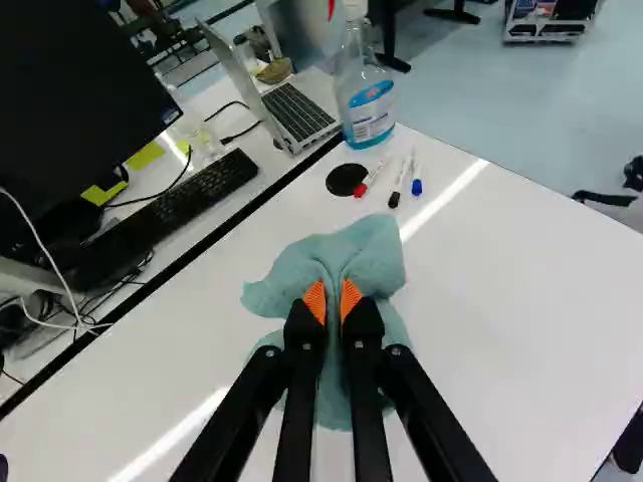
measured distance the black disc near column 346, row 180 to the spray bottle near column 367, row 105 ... 13.6 cm
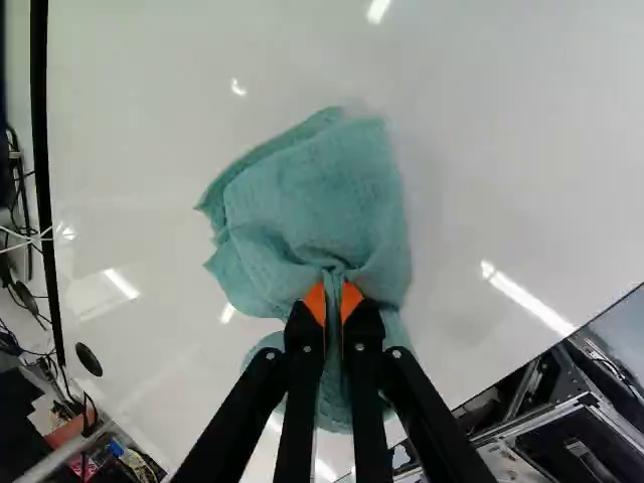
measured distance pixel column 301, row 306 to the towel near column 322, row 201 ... 7.5 cm
